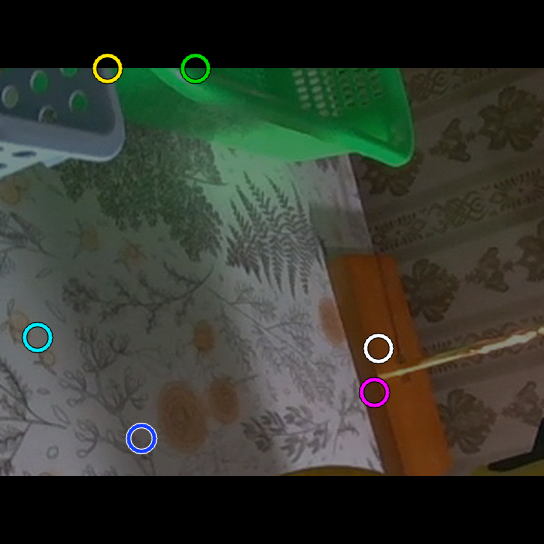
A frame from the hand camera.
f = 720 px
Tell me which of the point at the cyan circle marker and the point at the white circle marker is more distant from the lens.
the point at the white circle marker
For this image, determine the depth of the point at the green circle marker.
31 centimetres
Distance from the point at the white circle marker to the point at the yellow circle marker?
38 centimetres
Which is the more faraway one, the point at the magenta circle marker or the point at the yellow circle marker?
the point at the magenta circle marker
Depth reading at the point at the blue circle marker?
35 centimetres
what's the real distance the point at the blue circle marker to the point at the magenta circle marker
27 centimetres
